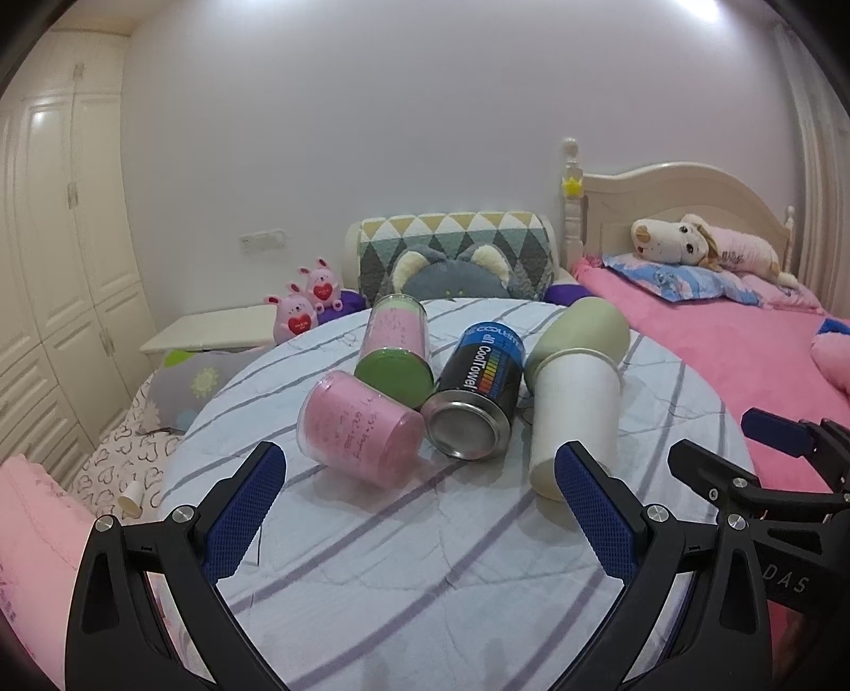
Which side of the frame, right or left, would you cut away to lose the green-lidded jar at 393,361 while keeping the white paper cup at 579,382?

left

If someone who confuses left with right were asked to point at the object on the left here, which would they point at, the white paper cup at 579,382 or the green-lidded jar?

the white paper cup

